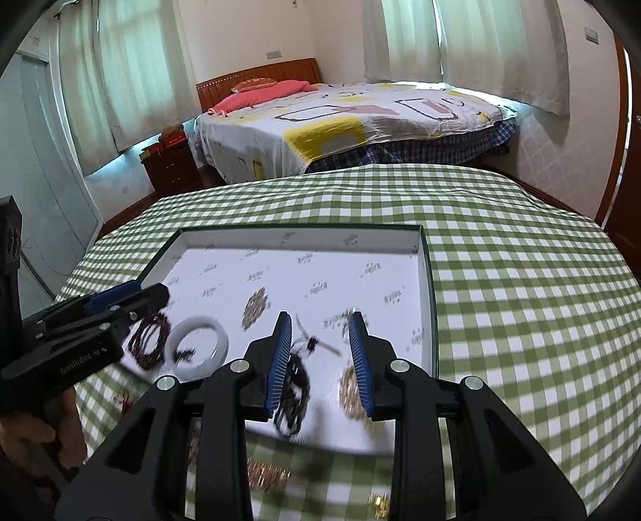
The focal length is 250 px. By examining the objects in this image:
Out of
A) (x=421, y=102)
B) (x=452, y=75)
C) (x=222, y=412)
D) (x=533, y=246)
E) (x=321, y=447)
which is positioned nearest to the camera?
(x=222, y=412)

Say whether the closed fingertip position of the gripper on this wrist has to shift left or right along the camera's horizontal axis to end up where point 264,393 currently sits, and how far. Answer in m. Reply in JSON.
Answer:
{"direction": "left", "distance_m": 0.019}

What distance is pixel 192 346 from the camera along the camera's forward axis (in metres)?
0.214

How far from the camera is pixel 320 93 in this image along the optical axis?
143.2 centimetres

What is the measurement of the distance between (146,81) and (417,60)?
7.637 ft

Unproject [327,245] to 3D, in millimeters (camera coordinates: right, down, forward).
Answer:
(8, -16, 284)

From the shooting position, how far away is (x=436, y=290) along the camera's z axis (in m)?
0.222

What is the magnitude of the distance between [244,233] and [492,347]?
0.303 m

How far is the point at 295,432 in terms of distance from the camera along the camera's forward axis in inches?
5.75

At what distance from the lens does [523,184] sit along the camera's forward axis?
1.151 m

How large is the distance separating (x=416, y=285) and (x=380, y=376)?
17.1 centimetres

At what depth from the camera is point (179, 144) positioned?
170.0 cm

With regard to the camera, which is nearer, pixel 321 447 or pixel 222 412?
pixel 222 412

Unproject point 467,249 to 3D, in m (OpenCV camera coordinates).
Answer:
(0.173, -0.010, 0.255)

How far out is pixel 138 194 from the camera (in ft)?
6.469

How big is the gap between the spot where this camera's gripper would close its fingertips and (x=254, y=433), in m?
0.111

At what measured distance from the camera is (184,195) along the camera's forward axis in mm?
604

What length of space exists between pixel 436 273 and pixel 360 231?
93 millimetres

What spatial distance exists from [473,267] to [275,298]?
21.5 centimetres

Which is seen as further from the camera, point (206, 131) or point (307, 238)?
point (206, 131)

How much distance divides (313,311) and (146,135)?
2.495 m

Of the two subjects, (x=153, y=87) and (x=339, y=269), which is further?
(x=153, y=87)

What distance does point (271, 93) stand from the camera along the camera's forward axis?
174.3cm

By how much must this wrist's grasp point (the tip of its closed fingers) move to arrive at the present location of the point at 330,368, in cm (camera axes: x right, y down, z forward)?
(0.7, 5.0, 5.4)

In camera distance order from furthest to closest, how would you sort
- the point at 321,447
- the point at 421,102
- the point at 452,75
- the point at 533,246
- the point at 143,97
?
1. the point at 143,97
2. the point at 452,75
3. the point at 421,102
4. the point at 533,246
5. the point at 321,447

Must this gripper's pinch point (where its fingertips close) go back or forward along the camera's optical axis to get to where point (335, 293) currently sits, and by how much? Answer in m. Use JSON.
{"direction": "forward", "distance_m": 0.110}

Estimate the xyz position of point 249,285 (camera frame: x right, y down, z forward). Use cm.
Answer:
(-7.8, 3.0, 26.6)
